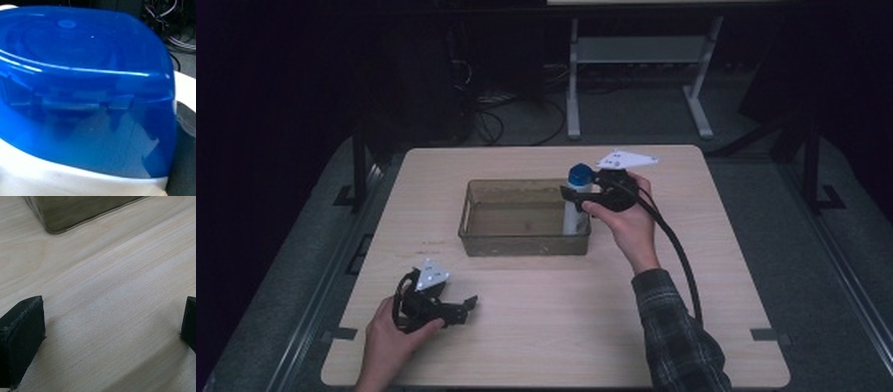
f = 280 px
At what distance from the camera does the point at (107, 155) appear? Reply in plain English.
It's about 6.9 cm away.
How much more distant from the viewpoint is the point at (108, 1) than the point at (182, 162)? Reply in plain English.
By about 122.7 cm.
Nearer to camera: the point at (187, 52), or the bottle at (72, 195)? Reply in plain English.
The bottle at (72, 195) sits closer.
